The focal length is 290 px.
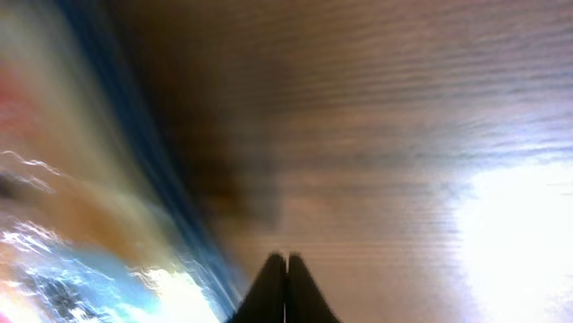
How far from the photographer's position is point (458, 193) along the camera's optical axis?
0.09m

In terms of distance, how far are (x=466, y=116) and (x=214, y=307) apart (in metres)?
0.13

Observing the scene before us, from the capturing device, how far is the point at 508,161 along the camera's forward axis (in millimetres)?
82

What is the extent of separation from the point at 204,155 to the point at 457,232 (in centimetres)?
8.9

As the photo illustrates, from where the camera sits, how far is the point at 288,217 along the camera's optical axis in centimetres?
10.7

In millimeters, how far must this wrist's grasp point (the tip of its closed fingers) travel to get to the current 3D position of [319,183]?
30

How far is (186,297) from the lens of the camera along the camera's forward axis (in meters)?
0.14

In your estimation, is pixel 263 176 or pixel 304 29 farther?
pixel 263 176

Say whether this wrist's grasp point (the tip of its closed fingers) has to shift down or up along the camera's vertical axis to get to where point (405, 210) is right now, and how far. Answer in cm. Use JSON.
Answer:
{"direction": "up", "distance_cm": 1.8}

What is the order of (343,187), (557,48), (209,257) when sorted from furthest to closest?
(209,257) > (343,187) > (557,48)

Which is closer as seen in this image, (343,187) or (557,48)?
(557,48)

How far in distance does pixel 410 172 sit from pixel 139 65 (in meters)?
0.09

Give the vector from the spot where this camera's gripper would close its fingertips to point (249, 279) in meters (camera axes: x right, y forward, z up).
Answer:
(-0.015, 0.031, -0.017)

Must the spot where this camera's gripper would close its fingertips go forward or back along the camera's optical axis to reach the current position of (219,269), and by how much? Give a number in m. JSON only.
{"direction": "forward", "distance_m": 0.031}

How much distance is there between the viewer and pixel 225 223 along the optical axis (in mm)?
114

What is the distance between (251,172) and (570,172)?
9.3cm

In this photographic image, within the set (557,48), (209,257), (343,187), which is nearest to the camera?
(557,48)

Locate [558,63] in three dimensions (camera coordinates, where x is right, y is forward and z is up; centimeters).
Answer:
(6.6, 7.0, 2.3)

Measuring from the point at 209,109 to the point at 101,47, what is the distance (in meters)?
0.04

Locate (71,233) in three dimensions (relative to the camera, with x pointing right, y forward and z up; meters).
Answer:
(-0.096, 0.130, -0.033)

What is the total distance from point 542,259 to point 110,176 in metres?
0.15

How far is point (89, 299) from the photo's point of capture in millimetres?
147

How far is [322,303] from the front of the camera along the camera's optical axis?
0.203ft

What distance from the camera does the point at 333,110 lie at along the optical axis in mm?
86

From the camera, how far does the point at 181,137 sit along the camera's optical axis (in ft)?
0.33

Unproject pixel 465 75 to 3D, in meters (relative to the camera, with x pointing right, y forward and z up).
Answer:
(0.047, 0.075, 0.022)

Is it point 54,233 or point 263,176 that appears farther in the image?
point 54,233
